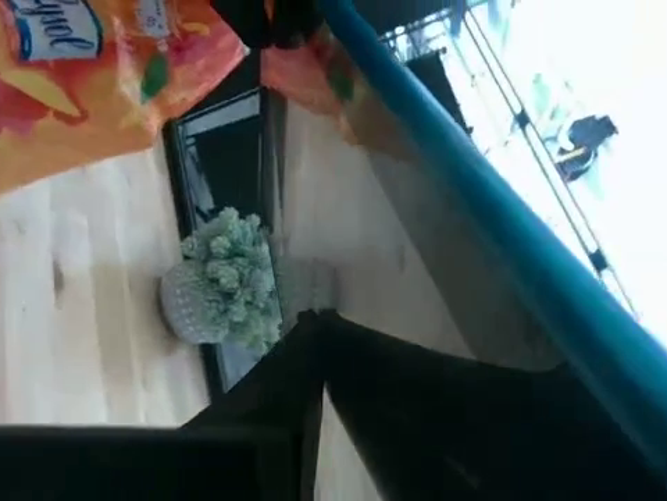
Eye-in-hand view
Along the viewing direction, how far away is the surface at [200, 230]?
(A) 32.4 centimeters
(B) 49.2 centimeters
(B) 49.2 centimeters
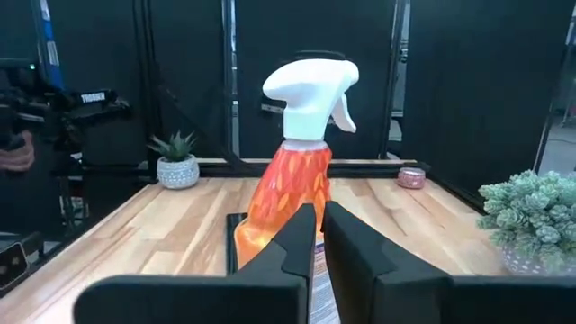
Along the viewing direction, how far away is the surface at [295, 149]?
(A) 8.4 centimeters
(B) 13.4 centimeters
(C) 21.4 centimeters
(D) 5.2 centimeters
(C) 21.4 centimeters
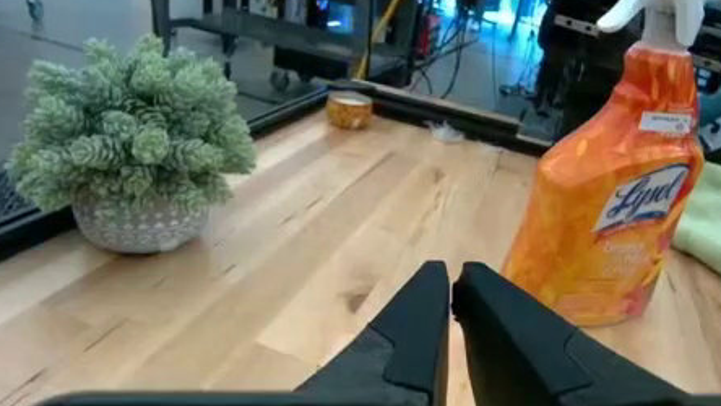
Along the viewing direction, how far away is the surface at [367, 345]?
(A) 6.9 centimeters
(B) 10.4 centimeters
(A) 6.9 centimeters
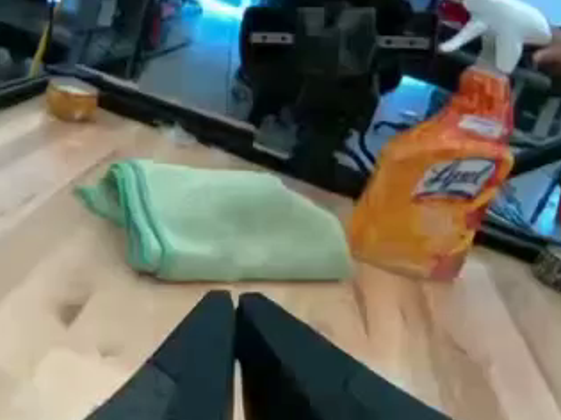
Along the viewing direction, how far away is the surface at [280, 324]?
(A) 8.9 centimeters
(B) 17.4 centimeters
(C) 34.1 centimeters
(A) 8.9 centimeters
